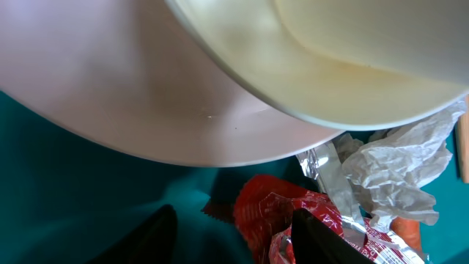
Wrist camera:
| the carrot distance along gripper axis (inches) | 0.7 |
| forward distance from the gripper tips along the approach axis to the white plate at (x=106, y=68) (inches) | 0.6 |
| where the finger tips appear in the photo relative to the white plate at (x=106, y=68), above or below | below |
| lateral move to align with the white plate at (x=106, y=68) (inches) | left: 1.8 |
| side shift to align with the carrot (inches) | right: 3.5 |
